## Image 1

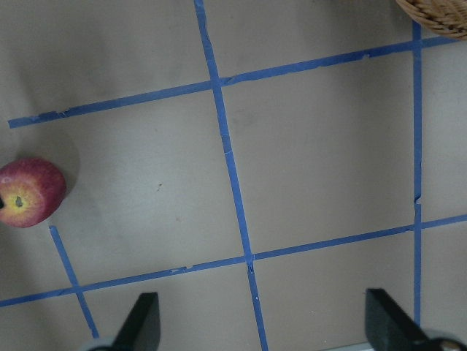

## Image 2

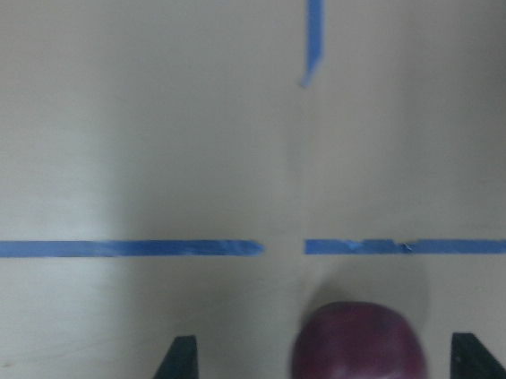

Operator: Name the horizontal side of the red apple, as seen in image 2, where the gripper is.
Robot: left
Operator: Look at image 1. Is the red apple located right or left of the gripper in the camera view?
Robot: left
